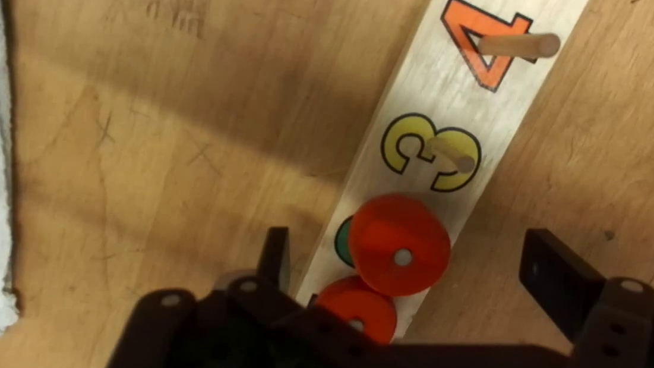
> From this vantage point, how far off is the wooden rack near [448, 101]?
It's about 168 mm away.
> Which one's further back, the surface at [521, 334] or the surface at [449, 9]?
The surface at [521, 334], by depth.
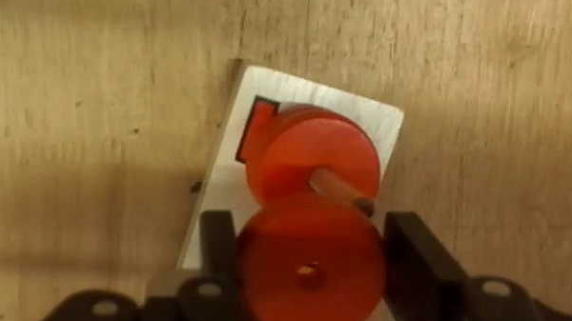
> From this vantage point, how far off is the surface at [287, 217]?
It's about 162 mm away.
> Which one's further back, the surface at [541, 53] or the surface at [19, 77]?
The surface at [541, 53], by depth.
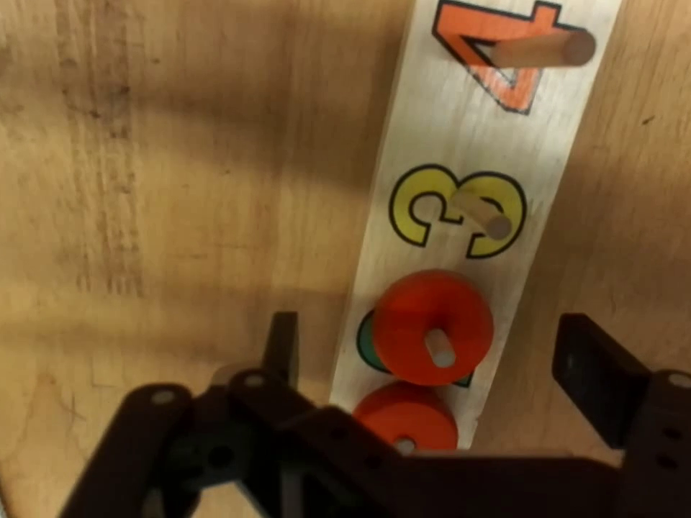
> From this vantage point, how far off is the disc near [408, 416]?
It's about 173 mm away.
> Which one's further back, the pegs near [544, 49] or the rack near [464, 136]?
The rack, by depth.
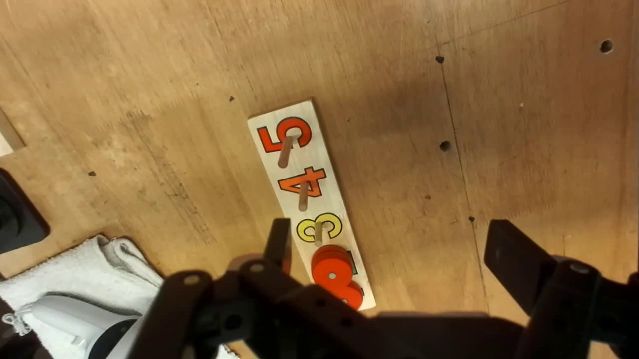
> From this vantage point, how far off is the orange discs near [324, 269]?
It's about 320 mm away.
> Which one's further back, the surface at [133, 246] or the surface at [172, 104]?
The surface at [133, 246], by depth.
